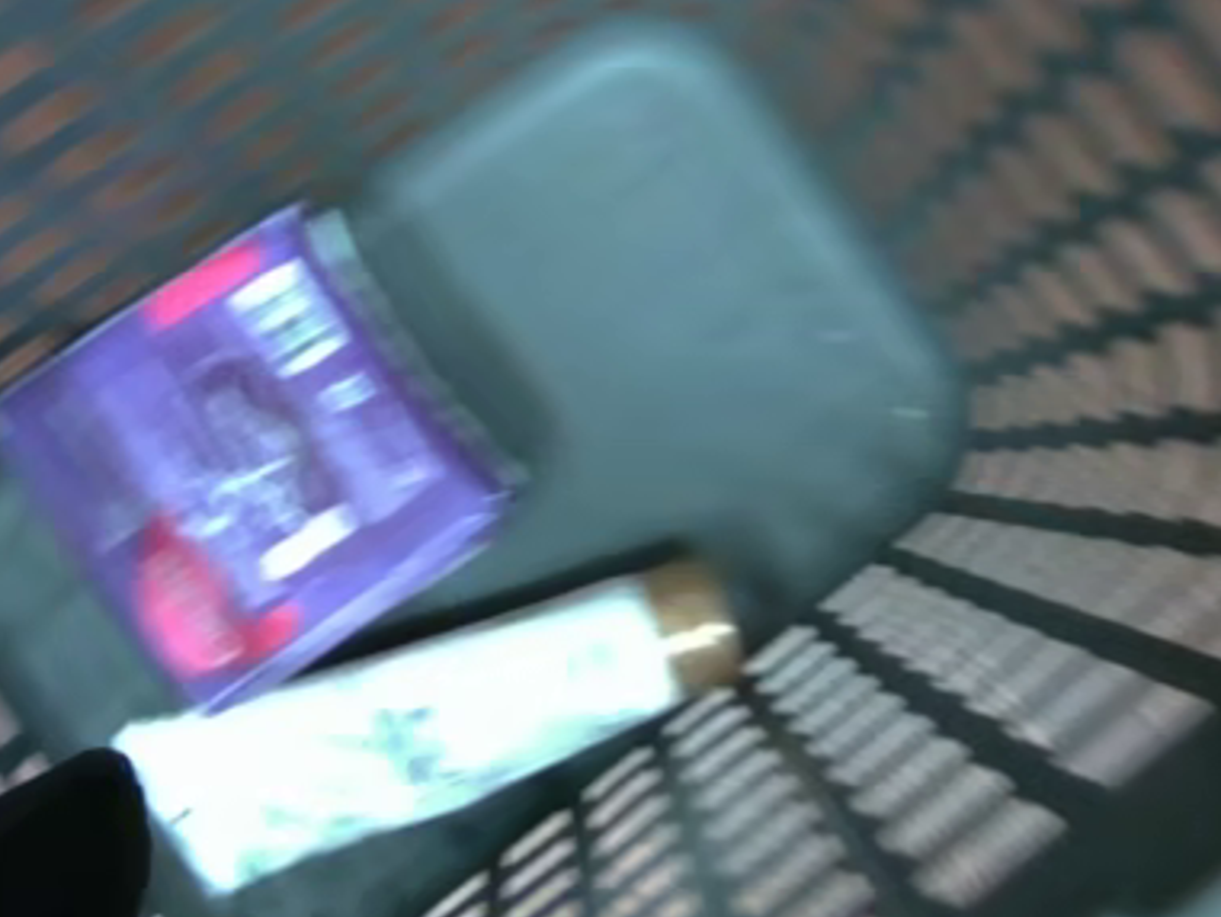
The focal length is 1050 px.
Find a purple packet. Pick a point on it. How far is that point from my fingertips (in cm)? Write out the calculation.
Where the fingertips would meet: at (664, 812), depth ≈ 9.5 cm
Purple packet: at (232, 450), depth ≈ 34.1 cm
Forward = object depth - fingertip depth = 34.1 - 9.5 = 24.6 cm
Right of the fingertips ≈ -14.4 cm
Down from the fingertips ≈ -3.2 cm
Total distance = √(forward² + right² + down²) = √(24.6² + (-14.4)² + (-3.2)²) = 28.7 cm
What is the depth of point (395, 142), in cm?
37.6
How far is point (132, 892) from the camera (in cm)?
9.3
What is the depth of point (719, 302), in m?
0.426
